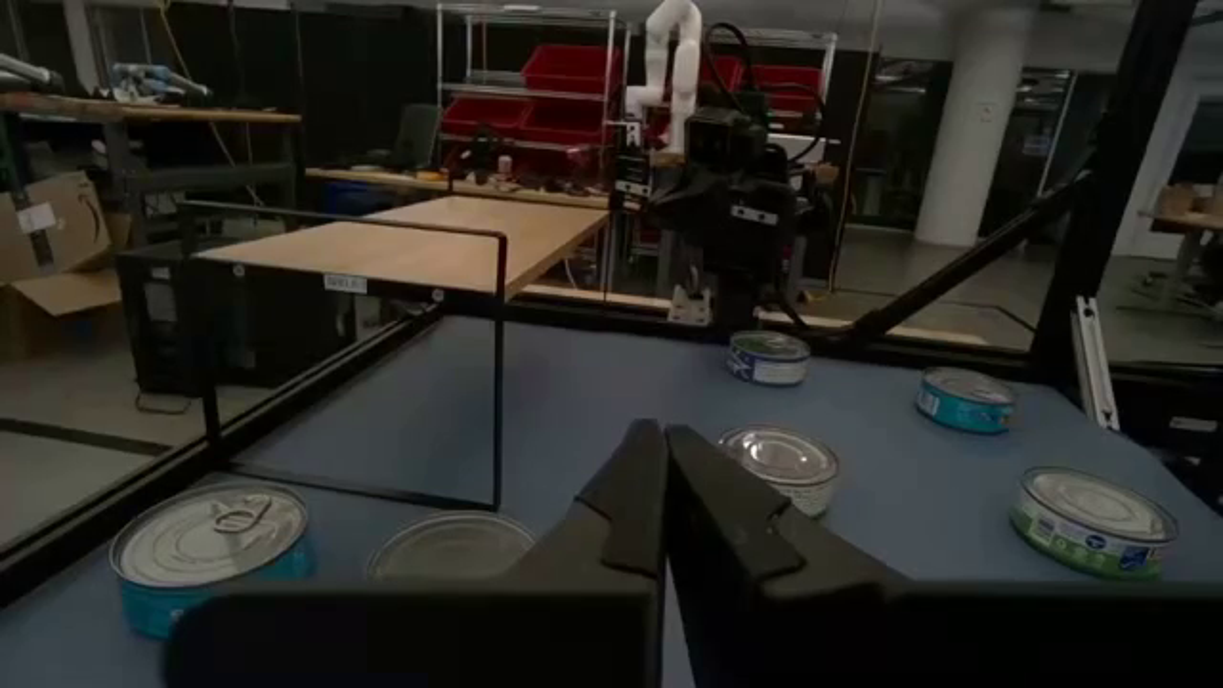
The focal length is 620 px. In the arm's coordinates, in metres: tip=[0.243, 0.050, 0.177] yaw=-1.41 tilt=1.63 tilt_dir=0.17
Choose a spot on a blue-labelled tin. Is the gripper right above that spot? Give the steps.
Blue-labelled tin: pixel (218, 536)
Where the gripper would land: below the picture
Gap right in the picture ≈ -0.202 m
Gap up in the picture ≈ 0.168 m
Picture right, in the arm's axes = (cos(yaw), sin(yaw)) = (cos(-1.41), sin(-1.41)) = (0.160, -0.987)
Picture up, in the arm's axes = (-sin(yaw), cos(yaw)) = (0.987, 0.160)
Move = gap right * picture right + gap up * picture up = -0.202 * (0.160, -0.987) + 0.168 * (0.987, 0.160) = (0.133, 0.226) m
New position = tip + move = (0.243, 0.050) + (0.133, 0.226) = (0.376, 0.276) m
Length of the move = sqrt(0.133^2 + 0.226^2) = 0.262 m
Lined up (within 0.02 m)? 0.262 >= 0.02, so no
